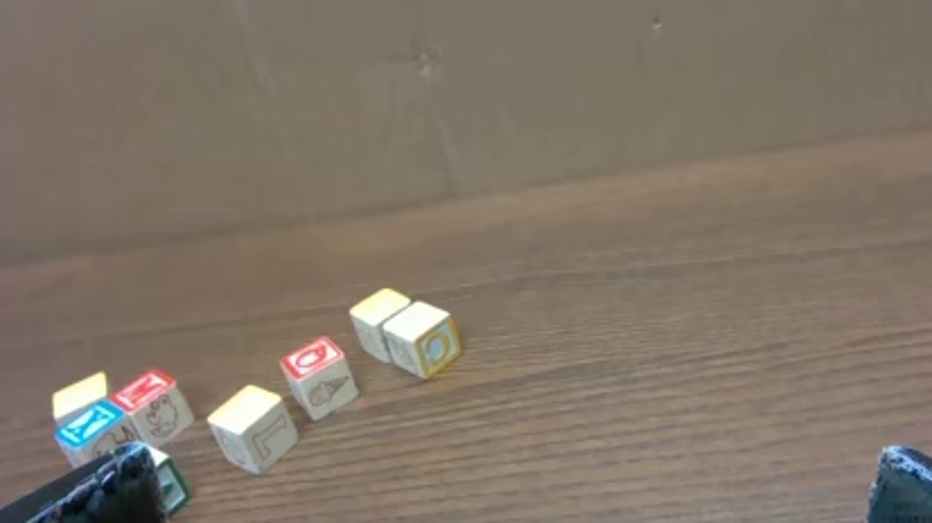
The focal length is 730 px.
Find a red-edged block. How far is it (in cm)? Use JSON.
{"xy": [152, 402], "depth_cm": 41.9}
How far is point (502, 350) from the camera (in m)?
0.444
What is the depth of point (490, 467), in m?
0.359
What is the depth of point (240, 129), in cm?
66.6
